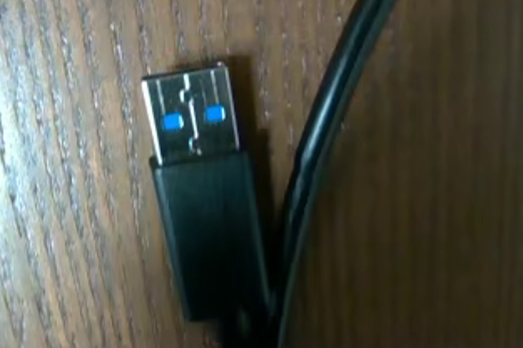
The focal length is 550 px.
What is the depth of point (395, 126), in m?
0.093
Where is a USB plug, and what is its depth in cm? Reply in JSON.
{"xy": [201, 171], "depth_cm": 8.4}
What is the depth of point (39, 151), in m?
0.083
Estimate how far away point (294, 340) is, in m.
0.100
